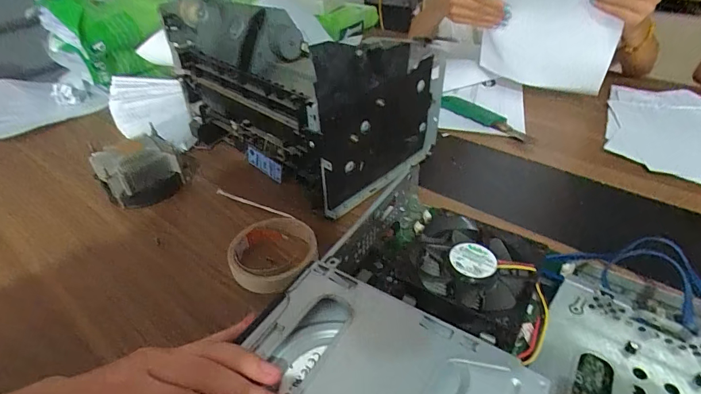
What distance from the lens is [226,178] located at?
1.731 ft

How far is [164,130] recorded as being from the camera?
604 millimetres

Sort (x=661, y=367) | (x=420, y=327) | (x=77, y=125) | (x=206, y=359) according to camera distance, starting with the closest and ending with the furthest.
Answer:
(x=206, y=359) < (x=420, y=327) < (x=661, y=367) < (x=77, y=125)

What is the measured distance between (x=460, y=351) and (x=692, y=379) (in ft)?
0.65

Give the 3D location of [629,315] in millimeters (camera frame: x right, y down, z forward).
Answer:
(211, 90, 292)

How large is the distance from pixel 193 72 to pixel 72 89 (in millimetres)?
383

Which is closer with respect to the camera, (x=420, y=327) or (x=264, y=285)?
(x=420, y=327)

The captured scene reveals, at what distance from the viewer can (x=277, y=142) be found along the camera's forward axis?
45.3 centimetres

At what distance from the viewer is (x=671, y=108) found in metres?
0.63

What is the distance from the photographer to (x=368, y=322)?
0.24 meters

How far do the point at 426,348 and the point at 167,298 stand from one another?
0.27 meters

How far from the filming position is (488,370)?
8.65 inches

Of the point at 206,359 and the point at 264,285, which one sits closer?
the point at 206,359

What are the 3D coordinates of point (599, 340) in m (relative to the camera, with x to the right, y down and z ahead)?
(0.197, 0.114, 0.305)

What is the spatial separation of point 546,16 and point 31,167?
82.4 centimetres

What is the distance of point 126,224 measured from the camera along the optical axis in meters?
0.47

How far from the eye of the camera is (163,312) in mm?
363

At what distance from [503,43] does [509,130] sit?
170 mm

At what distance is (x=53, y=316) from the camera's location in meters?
0.37

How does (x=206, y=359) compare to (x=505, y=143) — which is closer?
(x=206, y=359)

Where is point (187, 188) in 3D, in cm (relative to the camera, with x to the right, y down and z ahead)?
(-21.7, -1.1, 51.2)

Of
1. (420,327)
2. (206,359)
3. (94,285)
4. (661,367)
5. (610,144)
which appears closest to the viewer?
(206,359)

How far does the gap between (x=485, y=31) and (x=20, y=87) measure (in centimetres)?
89.1
